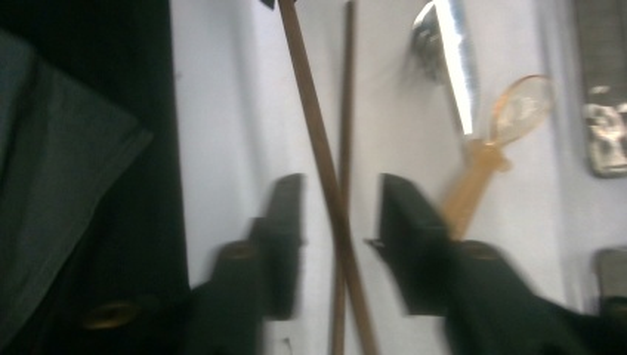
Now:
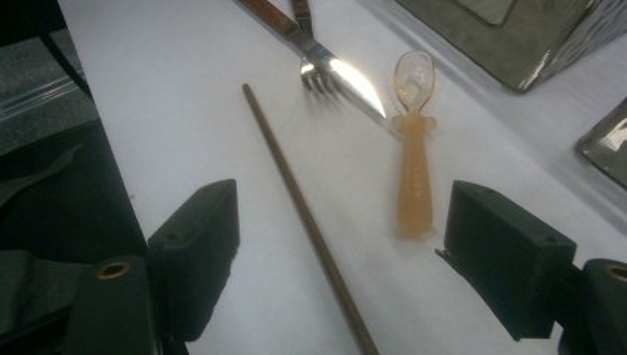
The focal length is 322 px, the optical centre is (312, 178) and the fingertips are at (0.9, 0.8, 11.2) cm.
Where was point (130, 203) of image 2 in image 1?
[175, 81]
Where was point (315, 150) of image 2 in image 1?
[384, 127]
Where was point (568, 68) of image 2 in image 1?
out of view
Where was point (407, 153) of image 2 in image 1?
[466, 184]
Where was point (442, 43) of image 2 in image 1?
[576, 75]
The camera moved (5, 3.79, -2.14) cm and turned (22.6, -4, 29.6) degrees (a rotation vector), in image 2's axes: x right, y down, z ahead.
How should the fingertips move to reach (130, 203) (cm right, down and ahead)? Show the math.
Match in image 1: (175, 81)
Lens distortion: small
With the camera's turn undone = (175, 81) rotated by (-22.6, 4, -29.6) degrees = (203, 279)
Parallax in y = 279 - 203 = 76 px
Pixels from centre = 279 - 178 = 101 px
Depth = (focal length * move down - pixels from centre * move ahead) / parallax = (322 * 3.79 - 101 * (-2.14)) / 76 = (1220.38 - (-216.14)) / 76 = 1436.52 / 76 = 18.9 cm
Right of the camera = (x - centre x) * depth / focal length = (130 - 312) * 18.9 / 322 = -10.7 cm
Down from the camera = (y - centre y) * depth / focal length = (203 - 178) * 18.9 / 322 = 1.5 cm
From the fingertips = (right, down, depth) - fingertips = (-10.7, 1.5, 18.9) - (0.9, 0.8, 11.2) = (-11.6, 0.7, 7.7) cm
Would the fingertips close on that exact spot? no
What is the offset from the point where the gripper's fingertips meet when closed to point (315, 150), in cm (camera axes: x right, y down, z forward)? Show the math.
Match in image 1: (384, 127)
Lens distortion: small
With the camera's turn undone = (384, 127) rotated by (-22.6, 4, -29.6) degrees = (404, 215)
Parallax in x = 404 - 315 = 89 px
Pixels from centre = 404 - 312 = 92 px
Depth = (focal length * move right - pixels from centre * move ahead) / parallax = (322 * 5 - 92 * (-2.14)) / 89 = (1610 - (-196.88)) / 89 = 1806.88 / 89 = 20.3 cm
Right of the camera = (x - centre x) * depth / focal length = (315 - 312) * 20.3 / 322 = 0.2 cm
Down from the camera = (y - centre y) * depth / focal length = (150 - 178) * 20.3 / 322 = -1.8 cm
From the fingertips = (right, down, depth) - fingertips = (0.2, -1.8, 20.3) - (0.9, 0.8, 11.2) = (-0.7, -2.6, 9.1) cm
Would the fingertips close on that exact spot? no
